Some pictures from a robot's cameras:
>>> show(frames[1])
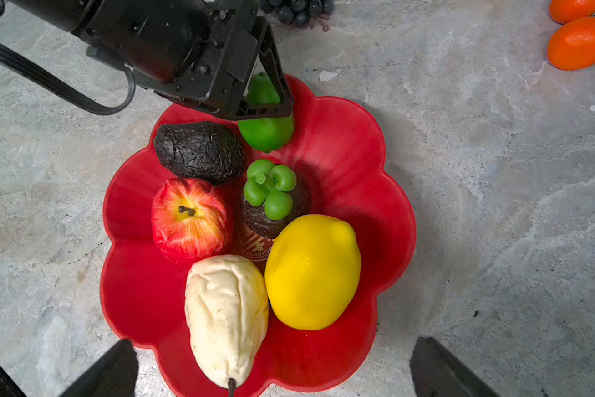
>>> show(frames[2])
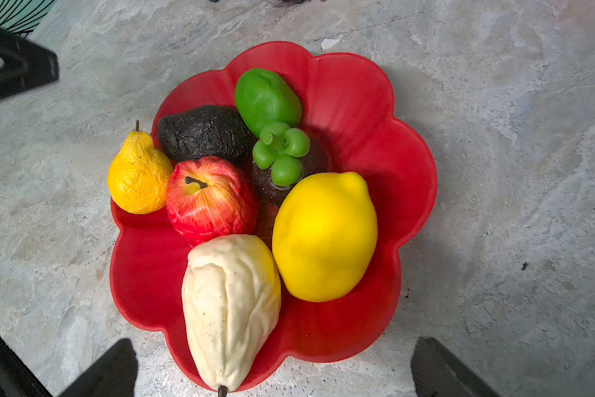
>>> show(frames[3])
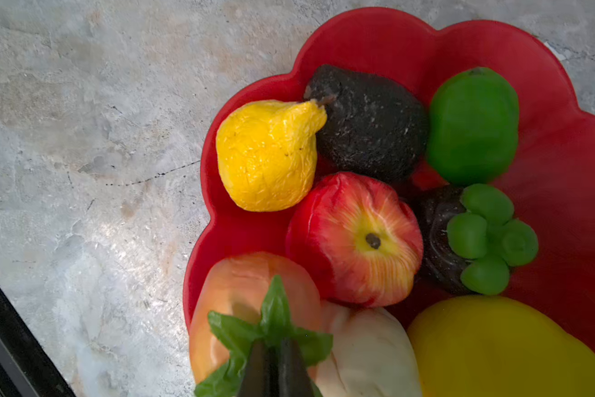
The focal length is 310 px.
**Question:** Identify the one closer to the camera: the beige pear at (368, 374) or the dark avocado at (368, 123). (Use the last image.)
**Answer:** the beige pear

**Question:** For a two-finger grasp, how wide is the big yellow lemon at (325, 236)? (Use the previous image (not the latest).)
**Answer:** 6.5 cm

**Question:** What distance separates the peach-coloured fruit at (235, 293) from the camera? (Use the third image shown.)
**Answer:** 10.7 cm

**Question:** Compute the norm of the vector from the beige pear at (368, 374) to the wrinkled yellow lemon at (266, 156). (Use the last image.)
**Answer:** 10.0 cm

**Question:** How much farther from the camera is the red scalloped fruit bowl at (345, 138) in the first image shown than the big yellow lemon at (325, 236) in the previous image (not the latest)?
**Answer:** 9.8 cm

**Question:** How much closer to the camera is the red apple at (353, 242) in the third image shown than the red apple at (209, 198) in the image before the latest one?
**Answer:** 7.1 cm

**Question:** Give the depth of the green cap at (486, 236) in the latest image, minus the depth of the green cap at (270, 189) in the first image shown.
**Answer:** -8.9 cm

